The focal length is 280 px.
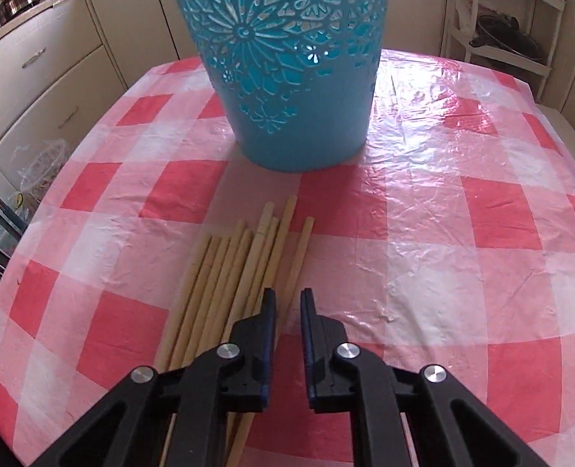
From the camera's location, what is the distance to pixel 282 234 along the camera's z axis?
15.4cm

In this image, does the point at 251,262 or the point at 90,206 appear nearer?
the point at 251,262

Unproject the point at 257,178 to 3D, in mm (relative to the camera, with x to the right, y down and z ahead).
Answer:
(-20, -36, 181)

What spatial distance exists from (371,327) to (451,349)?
42 mm

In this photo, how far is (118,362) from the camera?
0.394 feet

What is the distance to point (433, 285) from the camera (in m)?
0.13

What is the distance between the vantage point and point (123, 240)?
0.17 metres

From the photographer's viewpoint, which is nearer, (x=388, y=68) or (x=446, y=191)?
(x=446, y=191)

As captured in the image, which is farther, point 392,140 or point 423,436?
point 392,140

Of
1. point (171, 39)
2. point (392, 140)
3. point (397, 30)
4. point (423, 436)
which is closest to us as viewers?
point (423, 436)

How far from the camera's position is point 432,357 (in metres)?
0.11

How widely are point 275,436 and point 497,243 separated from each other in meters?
0.16

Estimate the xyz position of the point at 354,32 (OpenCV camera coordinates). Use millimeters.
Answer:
(31, -92, 101)

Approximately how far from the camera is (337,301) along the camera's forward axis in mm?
130

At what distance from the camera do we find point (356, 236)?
148 millimetres

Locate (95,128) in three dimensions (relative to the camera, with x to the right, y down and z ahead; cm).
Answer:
(-22.2, -12.0, 24.7)

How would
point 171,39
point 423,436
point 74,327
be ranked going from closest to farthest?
1. point 423,436
2. point 74,327
3. point 171,39

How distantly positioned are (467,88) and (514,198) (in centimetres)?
15.4

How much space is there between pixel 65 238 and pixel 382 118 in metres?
0.28

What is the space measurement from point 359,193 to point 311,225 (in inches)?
1.48

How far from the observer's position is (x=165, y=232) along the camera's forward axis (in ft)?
0.54

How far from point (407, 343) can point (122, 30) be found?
1461mm

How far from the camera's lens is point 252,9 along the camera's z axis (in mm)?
86
